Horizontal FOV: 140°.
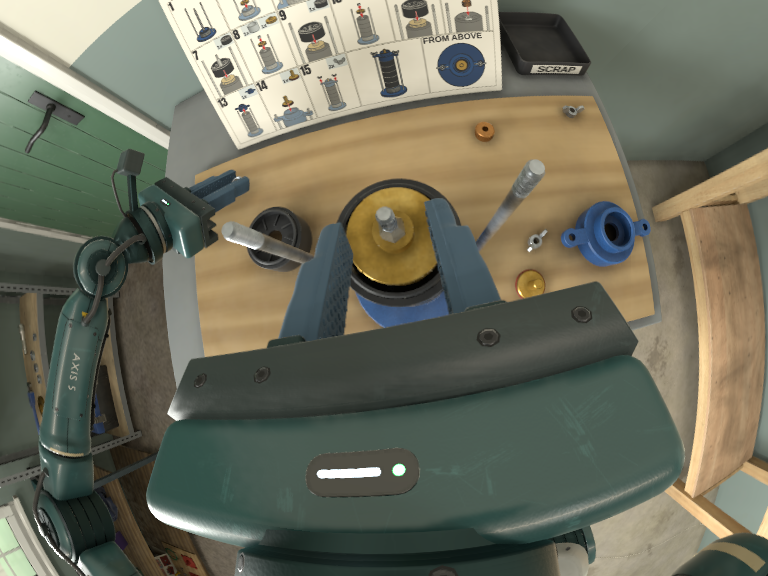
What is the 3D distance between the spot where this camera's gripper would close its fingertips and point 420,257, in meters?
0.030

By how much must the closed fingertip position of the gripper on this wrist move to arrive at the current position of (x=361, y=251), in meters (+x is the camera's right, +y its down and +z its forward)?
(-0.014, 0.008, 0.025)

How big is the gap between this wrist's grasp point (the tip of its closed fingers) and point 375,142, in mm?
298

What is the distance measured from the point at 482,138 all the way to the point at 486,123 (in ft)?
0.075

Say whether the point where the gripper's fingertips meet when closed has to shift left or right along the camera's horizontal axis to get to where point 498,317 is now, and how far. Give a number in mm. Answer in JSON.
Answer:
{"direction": "right", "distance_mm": 22}

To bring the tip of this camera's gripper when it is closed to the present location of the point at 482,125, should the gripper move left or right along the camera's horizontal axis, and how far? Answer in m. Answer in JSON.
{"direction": "right", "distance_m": 0.127}

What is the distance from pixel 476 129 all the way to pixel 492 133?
22 millimetres

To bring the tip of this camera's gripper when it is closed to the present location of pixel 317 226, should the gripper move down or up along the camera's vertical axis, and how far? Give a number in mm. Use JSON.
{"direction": "up", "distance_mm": 52}

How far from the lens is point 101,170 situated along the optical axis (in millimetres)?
588

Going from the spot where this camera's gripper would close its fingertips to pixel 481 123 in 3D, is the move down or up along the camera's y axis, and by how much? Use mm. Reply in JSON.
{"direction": "up", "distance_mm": 187}

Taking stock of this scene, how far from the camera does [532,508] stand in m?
0.033

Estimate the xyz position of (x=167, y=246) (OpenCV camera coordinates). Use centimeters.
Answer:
(-23.8, -4.6, 28.8)

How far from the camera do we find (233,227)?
114 mm

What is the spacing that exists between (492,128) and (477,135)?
2.3 cm

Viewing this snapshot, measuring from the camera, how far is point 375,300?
0.187 metres

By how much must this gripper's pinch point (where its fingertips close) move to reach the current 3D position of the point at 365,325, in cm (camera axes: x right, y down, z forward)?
(-2.4, 7.5, 23.4)

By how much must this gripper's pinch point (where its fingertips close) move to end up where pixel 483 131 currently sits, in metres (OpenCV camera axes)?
(0.127, -0.174, 0.210)

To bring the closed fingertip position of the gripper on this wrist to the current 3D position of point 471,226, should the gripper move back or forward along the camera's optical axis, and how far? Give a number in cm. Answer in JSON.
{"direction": "forward", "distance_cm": 22.1}

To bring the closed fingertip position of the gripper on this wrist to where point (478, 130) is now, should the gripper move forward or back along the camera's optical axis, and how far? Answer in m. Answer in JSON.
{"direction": "forward", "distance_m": 0.211}

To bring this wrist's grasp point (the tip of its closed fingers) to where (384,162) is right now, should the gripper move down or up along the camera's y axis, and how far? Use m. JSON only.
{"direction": "up", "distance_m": 0.136}
